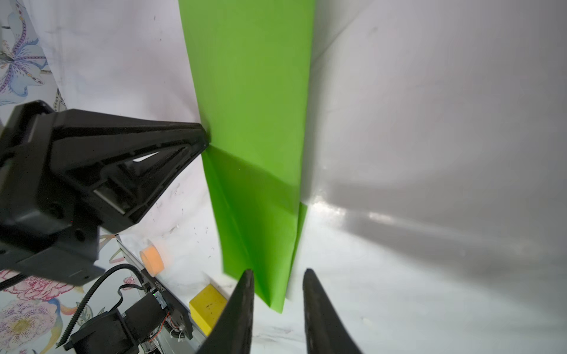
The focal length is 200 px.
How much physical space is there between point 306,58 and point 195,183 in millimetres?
152

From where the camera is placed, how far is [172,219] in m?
0.26

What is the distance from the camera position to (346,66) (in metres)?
0.08

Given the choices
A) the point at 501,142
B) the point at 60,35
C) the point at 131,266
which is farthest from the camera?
the point at 131,266

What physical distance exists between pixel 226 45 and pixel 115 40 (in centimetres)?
17.1

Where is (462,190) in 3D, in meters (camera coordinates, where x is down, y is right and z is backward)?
(0.008, 0.067, -0.071)

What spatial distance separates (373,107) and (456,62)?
26 mm

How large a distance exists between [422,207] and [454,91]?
1.66 inches

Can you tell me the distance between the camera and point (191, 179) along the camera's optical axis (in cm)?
19.5

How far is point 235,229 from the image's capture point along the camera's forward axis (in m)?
0.17

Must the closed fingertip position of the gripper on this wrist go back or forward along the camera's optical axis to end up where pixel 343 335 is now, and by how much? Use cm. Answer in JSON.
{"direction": "back", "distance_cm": 3.6}

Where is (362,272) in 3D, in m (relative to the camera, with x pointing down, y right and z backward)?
(0.054, 0.047, -0.109)

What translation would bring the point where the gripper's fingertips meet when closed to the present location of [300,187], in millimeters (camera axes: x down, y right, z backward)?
(-40, 15, -22)

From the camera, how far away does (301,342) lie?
0.543 ft

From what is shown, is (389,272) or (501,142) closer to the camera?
(501,142)

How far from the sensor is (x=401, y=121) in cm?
7.5

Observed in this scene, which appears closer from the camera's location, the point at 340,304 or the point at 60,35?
the point at 340,304

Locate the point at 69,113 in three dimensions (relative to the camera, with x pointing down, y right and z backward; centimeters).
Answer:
(-3.0, -12.4, -11.8)

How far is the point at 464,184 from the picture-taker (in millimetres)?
70

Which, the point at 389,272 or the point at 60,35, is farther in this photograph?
the point at 60,35

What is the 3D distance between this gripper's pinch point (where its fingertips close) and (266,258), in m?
0.06

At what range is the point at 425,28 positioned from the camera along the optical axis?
63 millimetres

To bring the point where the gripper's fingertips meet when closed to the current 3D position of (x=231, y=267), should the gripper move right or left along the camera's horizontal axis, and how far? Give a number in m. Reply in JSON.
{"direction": "left", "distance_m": 0.041}

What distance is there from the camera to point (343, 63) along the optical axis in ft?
0.26

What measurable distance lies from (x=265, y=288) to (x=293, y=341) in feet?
0.18

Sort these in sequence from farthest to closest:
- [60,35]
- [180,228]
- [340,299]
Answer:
[60,35] > [180,228] > [340,299]

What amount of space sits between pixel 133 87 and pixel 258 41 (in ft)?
0.60
